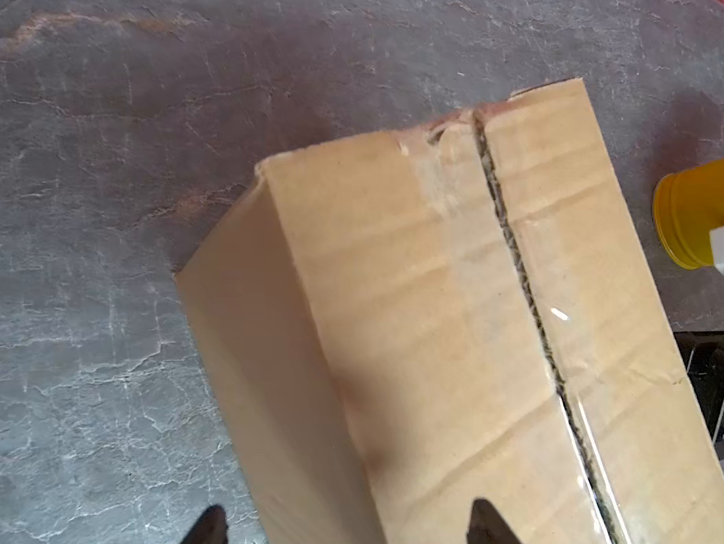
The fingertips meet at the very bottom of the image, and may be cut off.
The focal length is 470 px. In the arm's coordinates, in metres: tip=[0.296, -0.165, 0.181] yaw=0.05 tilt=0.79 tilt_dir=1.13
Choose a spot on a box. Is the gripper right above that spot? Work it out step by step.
Box: at (419, 292)
Going straight down, the gripper lands at: (202, 432)
Error right in the image ≈ 0.025 m
Error up in the image ≈ 0.049 m
Image right, in the arm's axes = (cos(yaw), sin(yaw)) = (cos(0.05), sin(0.05)) = (0.999, 0.050)
Image up, in the arm's axes = (-sin(yaw), cos(yaw)) = (-0.050, 0.999)
Move = error right × image right + error up × image up = 0.025 × (0.999, 0.050) + 0.049 × (-0.050, 0.999) = (0.023, 0.050) m
Goal = tip + move = (0.296, -0.165) + (0.023, 0.050) = (0.319, -0.115) m
Distance to move = √(0.023² + 0.050²) = 0.055 m
Lined up (within 0.02 m)? 0.055 ≥ 0.02, so no
